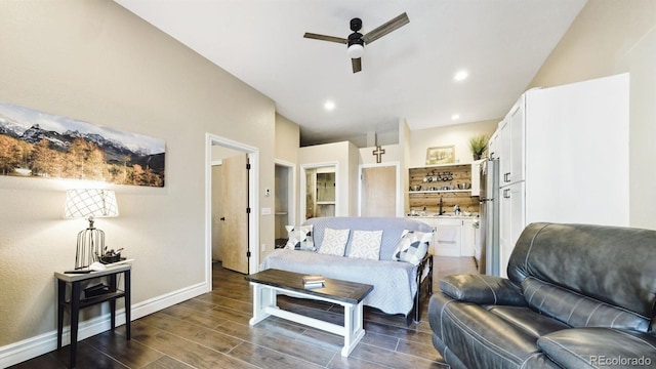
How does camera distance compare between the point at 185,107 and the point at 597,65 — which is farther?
the point at 185,107

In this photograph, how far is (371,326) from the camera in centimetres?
235

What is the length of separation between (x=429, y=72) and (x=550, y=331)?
326 centimetres

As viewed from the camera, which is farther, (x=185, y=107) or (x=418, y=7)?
(x=185, y=107)

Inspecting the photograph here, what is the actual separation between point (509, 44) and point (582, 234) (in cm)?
245

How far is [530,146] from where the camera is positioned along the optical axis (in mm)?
1988

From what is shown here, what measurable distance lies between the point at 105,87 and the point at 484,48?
406 cm

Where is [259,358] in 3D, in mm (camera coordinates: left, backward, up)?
(511, -1860, -1302)

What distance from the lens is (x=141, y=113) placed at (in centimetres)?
255

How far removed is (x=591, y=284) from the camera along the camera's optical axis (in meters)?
1.35

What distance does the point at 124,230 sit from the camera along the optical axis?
2.38 m

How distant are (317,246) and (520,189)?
236cm

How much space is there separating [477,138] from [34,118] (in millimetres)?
6679

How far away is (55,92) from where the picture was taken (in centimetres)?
200

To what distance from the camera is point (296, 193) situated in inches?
227

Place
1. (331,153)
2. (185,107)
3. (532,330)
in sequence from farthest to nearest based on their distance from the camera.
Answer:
(331,153) → (185,107) → (532,330)

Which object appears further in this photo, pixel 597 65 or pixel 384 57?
pixel 384 57

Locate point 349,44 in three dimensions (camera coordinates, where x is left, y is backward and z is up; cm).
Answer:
(-21, -247, 139)

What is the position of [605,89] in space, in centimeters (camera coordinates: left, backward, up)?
(-202, -180, 69)

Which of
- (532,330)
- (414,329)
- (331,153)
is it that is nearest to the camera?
(532,330)

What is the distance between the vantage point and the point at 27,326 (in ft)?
6.02

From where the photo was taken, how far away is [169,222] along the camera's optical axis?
2.79m

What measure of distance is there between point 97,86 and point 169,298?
2239 millimetres
